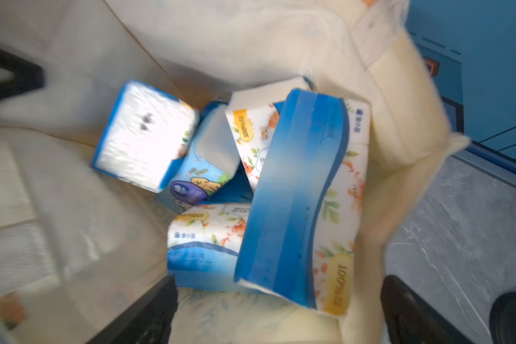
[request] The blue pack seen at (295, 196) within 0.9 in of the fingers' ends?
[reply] no
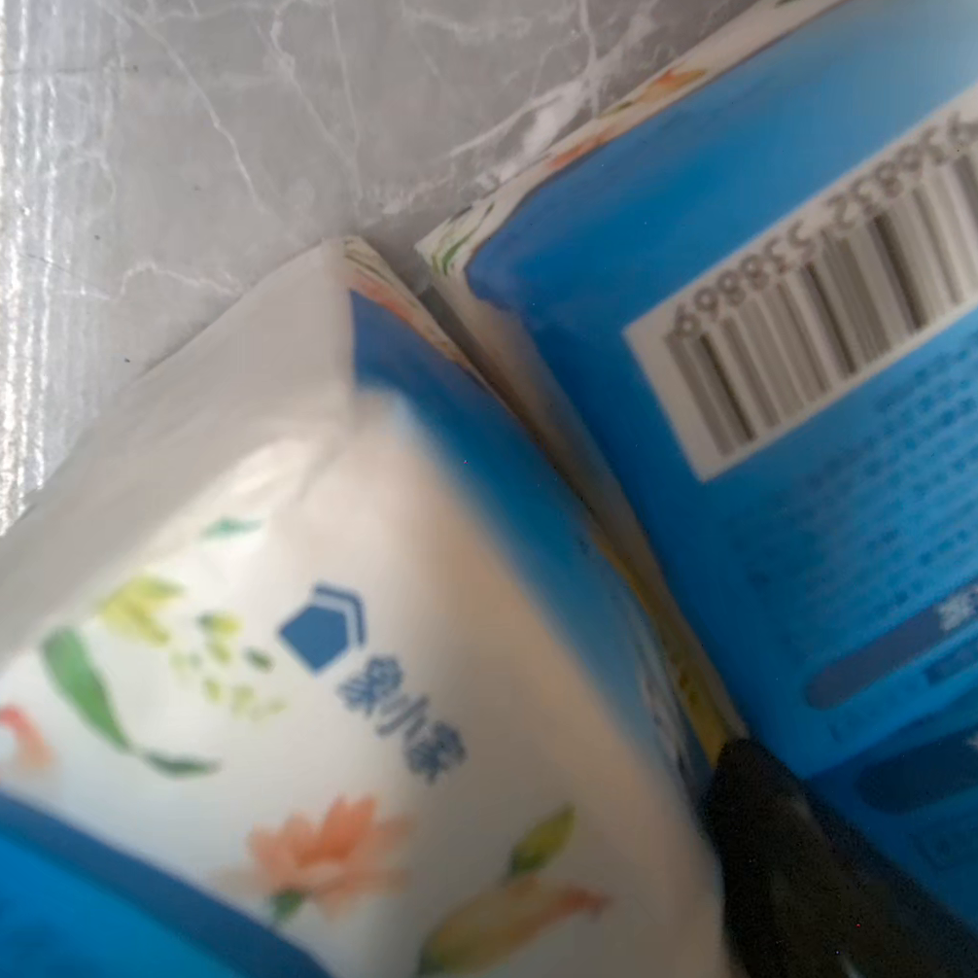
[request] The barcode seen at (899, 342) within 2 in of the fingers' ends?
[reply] no
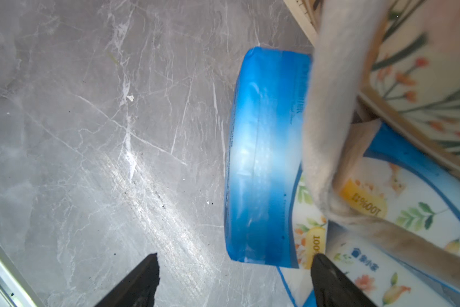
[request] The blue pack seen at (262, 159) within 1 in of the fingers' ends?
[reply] no
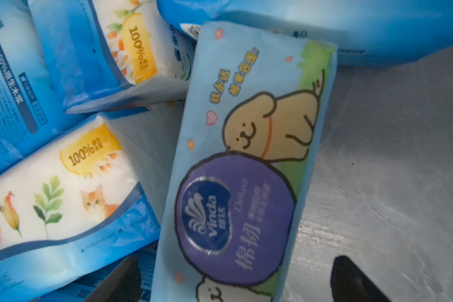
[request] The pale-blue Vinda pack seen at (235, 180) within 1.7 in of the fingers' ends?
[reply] yes
